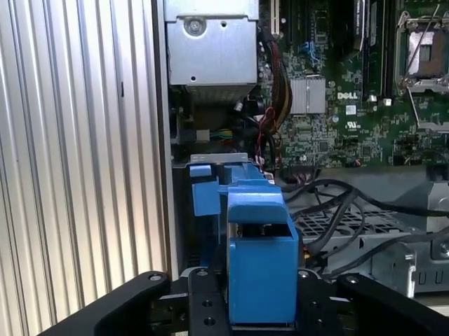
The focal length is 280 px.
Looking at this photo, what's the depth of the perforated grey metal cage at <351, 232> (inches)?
The perforated grey metal cage at <351, 232> has a depth from the camera of 11.8 in.
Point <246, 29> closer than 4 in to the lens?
no
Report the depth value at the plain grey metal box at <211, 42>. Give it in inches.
In this image, the depth of the plain grey metal box at <211, 42> is roughly 7.7 in.
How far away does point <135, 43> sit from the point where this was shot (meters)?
The distance from the camera to point <135, 43> is 0.347 m.
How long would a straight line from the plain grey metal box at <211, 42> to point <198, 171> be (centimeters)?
The distance separating the plain grey metal box at <211, 42> and point <198, 171> is roughly 9.3 cm.
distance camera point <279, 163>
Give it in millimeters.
From the viewpoint of this photo, point <279, 163> is 354 mm away.
